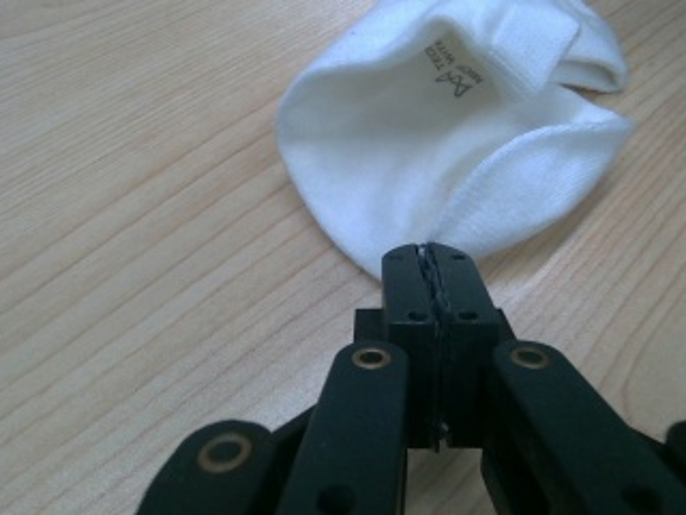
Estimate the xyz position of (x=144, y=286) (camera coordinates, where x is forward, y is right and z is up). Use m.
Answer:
(0.126, -0.052, -0.008)

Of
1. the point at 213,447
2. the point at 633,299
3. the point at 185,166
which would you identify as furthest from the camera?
the point at 185,166

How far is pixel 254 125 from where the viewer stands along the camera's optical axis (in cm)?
14.5

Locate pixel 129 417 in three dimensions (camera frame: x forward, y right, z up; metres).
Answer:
(0.111, -0.049, -0.037)

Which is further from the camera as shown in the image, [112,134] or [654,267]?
[112,134]

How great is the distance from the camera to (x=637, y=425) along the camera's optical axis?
0.311 feet

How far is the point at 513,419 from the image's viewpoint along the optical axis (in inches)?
2.44

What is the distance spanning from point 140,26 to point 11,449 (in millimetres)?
140

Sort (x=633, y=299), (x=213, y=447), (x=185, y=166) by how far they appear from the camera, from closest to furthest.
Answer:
(x=213, y=447) → (x=633, y=299) → (x=185, y=166)

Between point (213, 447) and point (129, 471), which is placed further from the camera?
point (129, 471)

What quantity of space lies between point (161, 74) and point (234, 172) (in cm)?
5.2

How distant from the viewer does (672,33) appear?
139mm

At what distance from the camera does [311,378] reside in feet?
0.359

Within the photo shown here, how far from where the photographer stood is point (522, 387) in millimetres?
62

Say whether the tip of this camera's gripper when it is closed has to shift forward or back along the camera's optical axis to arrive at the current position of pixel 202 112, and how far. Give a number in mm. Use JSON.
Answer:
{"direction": "forward", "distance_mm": 37}

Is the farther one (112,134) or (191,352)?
(112,134)

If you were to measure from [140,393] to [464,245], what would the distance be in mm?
83

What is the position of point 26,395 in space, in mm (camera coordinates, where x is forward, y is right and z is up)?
(117, -76, -33)

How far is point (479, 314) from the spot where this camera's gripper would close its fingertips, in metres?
0.038

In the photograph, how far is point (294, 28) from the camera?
0.161 metres

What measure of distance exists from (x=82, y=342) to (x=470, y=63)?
0.381 ft

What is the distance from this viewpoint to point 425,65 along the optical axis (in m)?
0.102

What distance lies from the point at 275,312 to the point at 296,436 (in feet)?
0.179

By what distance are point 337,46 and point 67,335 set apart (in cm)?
9.7

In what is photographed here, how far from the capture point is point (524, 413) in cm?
5.8

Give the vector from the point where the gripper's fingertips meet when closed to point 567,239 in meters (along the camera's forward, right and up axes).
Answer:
(0.003, 0.040, 0.012)

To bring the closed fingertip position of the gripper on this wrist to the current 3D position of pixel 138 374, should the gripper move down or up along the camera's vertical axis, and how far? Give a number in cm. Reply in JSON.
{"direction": "down", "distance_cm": 2.1}
